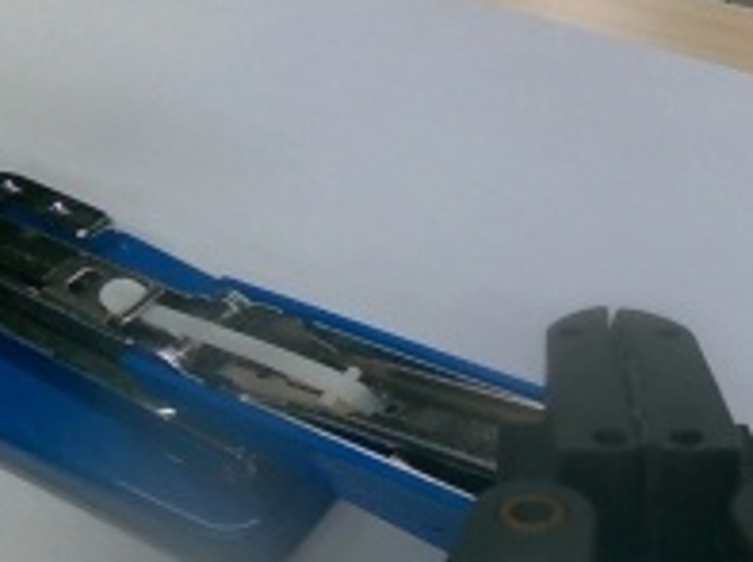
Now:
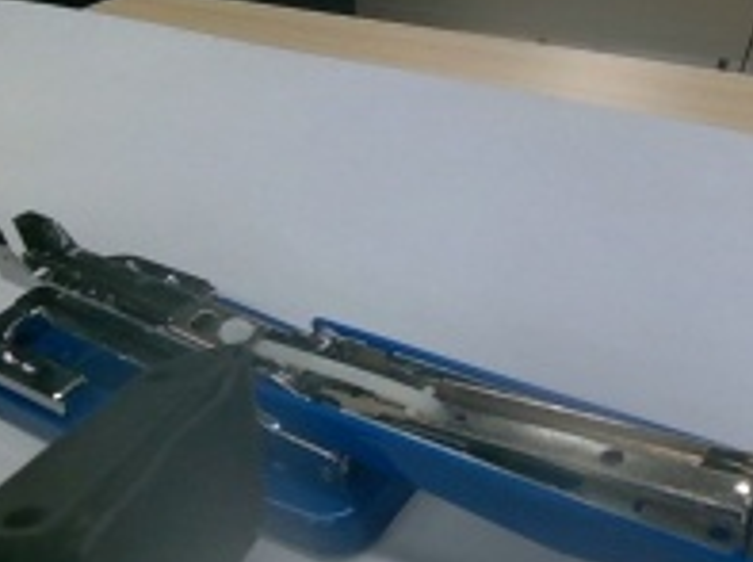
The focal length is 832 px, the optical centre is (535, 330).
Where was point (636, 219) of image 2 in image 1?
[621, 167]
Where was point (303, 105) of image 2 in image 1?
[243, 4]
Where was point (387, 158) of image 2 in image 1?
[336, 74]
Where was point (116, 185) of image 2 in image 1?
[11, 84]
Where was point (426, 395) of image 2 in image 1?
[349, 378]
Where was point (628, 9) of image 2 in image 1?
out of view
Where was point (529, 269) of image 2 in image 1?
[494, 219]
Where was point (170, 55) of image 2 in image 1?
out of view
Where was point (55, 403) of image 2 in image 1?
out of view
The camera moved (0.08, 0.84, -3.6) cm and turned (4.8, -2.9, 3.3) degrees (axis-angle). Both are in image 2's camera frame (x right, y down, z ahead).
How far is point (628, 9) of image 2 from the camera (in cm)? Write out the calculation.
Match in image 1: out of view, so can't triangulate
Depth ≈ 141.9 cm
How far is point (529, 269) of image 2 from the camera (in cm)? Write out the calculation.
Match in image 1: (494, 219)
Lens distortion: small
With the camera's turn undone = (494, 219) rotated by (-4.8, 2.9, -3.3) degrees = (532, 291)
Shift in y = 291 - 269 = 22 px
Pixels from centre = 291 - 330 = -39 px
Depth = (focal length × move down - pixels from centre × move ahead) / shift = (832 × 0.84 - (-39) × (-3.6)) / 22 = (698.88 - 140.4) / 22 = 558.48 / 22 = 25.4 cm
